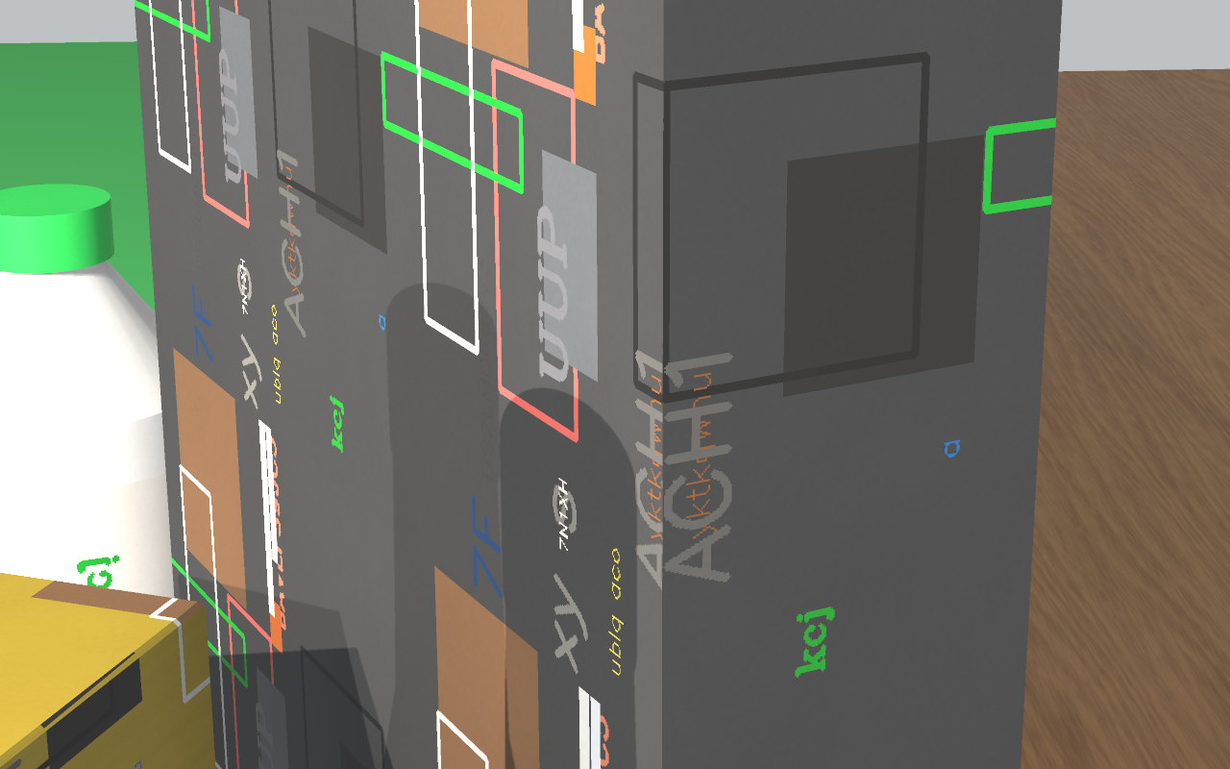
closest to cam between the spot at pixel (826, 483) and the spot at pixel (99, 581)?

spot at pixel (826, 483)

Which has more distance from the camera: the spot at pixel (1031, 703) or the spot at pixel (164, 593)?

spot at pixel (1031, 703)

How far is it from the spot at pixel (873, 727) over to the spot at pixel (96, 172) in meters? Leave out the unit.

0.937

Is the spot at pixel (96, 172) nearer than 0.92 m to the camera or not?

no

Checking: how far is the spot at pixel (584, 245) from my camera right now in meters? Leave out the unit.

0.289

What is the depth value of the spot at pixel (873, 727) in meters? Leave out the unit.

0.306

